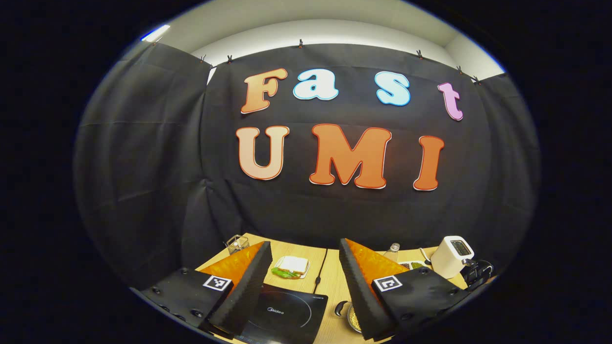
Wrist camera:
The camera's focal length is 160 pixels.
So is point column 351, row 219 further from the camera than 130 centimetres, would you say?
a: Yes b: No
b
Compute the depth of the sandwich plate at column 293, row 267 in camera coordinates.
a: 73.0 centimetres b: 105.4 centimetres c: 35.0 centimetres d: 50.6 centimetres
d
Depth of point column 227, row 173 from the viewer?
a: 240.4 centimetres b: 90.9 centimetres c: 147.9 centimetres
b
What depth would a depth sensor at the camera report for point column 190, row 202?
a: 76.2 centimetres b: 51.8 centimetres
a
